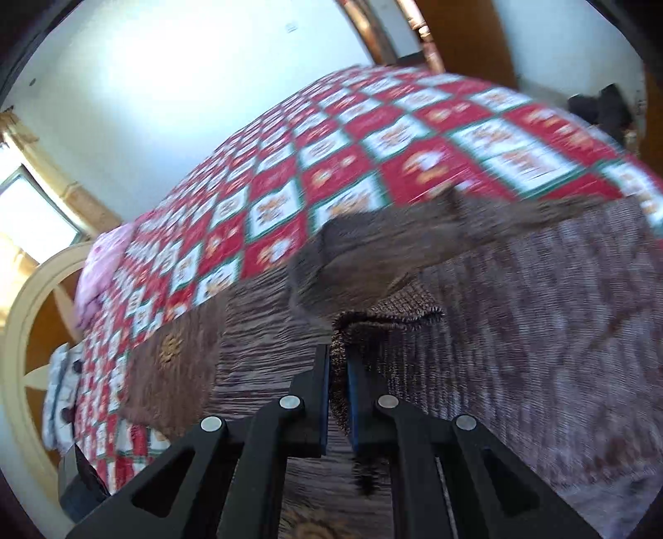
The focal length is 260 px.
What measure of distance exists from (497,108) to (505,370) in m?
0.333

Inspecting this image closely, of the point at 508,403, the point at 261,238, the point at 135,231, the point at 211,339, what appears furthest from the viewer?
the point at 135,231

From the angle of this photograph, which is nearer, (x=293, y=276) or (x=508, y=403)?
(x=508, y=403)

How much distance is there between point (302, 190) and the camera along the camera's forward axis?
0.316m

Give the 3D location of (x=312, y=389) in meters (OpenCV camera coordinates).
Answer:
(-0.007, 0.035, 0.082)

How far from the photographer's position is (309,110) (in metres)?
0.545

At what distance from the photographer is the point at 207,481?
0.041m

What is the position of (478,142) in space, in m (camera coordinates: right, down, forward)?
(0.154, -0.153, 0.207)

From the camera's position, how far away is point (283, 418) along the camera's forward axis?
0.214 feet

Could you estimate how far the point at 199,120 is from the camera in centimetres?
149.4

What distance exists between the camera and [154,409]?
9.28 inches

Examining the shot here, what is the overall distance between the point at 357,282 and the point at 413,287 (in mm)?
43

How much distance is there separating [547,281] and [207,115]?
2220 mm

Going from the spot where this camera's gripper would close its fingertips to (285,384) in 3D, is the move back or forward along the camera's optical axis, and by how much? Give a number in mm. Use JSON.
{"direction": "forward", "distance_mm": 44}

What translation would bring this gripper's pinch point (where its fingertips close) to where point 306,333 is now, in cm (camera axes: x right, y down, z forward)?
(-2.2, -0.1, 5.9)

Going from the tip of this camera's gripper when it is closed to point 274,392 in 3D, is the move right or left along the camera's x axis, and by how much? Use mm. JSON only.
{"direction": "left", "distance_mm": 45}

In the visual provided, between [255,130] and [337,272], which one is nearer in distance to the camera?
[337,272]

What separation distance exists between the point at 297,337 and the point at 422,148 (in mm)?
236

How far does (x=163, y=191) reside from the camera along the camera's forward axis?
5.849 ft

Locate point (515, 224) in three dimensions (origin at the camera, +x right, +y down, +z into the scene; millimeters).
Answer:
(125, -42, 139)

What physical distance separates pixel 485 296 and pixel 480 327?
2.2cm

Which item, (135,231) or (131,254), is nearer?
(131,254)

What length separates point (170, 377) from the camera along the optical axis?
248 millimetres

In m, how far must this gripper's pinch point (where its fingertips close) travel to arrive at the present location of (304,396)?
0.052

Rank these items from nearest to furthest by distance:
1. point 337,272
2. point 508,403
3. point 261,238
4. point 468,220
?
point 508,403 < point 468,220 < point 337,272 < point 261,238

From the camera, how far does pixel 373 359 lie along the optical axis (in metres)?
0.147

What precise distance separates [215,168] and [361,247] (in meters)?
0.733
